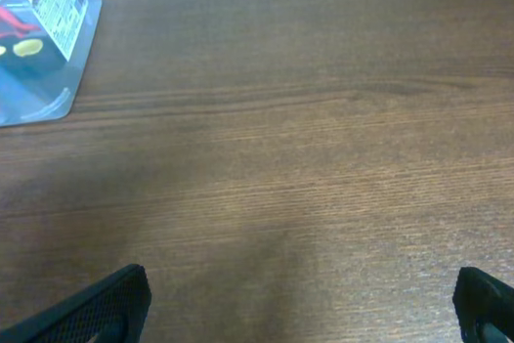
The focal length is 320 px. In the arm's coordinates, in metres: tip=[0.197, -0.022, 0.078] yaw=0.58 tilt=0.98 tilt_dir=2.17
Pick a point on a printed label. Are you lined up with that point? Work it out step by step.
Printed label: pixel (60, 6)
Spot straight below the gripper: (303, 317)
Error right in the picture ≈ -0.191 m
Error up in the picture ≈ 0.211 m
Picture right, in the arm's axes = (cos(yaw), sin(yaw)) = (cos(0.58), sin(0.58)) = (0.836, 0.548)
Picture up, in the arm's axes = (-sin(yaw), cos(yaw)) = (-0.548, 0.836)
Move = error right × picture right + error up × picture up = -0.191 × (0.836, 0.548) + 0.211 × (-0.548, 0.836) = (-0.275, 0.072) m
New position = tip + move = (0.197, -0.022) + (-0.275, 0.072) = (-0.078, 0.050) m
Length of the move = √((-0.275)² + 0.072²) = 0.284 m
Lined up (within 0.02 m)? 0.284 ≥ 0.02, so no
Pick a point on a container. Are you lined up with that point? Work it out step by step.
Container: pixel (44, 21)
Spot straight below the gripper: (303, 317)
Error right in the picture ≈ -0.183 m
Error up in the picture ≈ 0.179 m
Picture right, in the arm's axes = (cos(yaw), sin(yaw)) = (cos(0.58), sin(0.58)) = (0.836, 0.548)
Picture up, in the arm's axes = (-sin(yaw), cos(yaw)) = (-0.548, 0.836)
Move = error right × picture right + error up × picture up = -0.183 × (0.836, 0.548) + 0.179 × (-0.548, 0.836) = (-0.251, 0.049) m
New position = tip + move = (0.197, -0.022) + (-0.251, 0.049) = (-0.054, 0.027) m
Length of the move = √((-0.251)² + 0.049²) = 0.256 m
Lined up (within 0.02 m)? 0.256 ≥ 0.02, so no
